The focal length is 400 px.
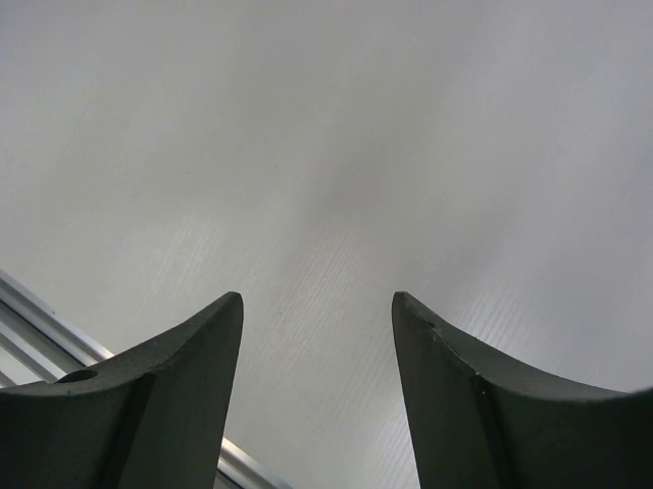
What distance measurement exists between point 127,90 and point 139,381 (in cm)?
38.2

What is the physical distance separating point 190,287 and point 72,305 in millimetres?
123

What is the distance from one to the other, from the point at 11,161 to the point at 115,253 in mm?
159

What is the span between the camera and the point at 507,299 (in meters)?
0.288

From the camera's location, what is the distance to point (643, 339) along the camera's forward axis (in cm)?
26.7

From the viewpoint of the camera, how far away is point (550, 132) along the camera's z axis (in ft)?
0.953

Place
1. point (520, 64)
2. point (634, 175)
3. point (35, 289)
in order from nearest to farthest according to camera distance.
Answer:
point (634, 175) < point (520, 64) < point (35, 289)

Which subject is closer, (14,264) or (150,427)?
(150,427)

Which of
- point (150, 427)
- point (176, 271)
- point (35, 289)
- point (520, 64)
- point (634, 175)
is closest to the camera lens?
point (150, 427)

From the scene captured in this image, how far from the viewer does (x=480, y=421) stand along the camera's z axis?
69 mm

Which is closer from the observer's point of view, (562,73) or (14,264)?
(562,73)

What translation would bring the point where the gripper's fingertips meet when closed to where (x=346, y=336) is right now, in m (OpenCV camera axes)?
(0.019, 0.049, 0.162)

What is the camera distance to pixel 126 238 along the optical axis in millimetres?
361

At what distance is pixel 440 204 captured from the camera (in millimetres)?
304

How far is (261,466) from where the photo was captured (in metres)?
0.319

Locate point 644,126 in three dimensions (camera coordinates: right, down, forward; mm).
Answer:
(223, -85, 278)

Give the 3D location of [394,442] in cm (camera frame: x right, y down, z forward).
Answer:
(5.1, 14.6, 29.7)

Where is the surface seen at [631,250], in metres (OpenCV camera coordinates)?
(0.211, 0.002, 0.273)

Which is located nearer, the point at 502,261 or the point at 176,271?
the point at 502,261

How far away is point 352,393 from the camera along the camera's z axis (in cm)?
30.7

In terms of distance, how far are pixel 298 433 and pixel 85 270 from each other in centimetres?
24.4

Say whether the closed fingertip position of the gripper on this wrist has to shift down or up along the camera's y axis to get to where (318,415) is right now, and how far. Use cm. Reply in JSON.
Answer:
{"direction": "down", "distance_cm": 11.1}

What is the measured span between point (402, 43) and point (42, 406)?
0.344 meters

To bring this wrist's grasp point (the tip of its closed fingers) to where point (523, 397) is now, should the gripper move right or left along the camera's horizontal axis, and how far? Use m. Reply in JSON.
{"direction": "right", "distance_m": 0.032}

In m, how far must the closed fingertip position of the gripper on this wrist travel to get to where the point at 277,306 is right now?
0.182

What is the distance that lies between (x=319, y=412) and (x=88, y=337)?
0.736ft

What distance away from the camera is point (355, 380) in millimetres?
307
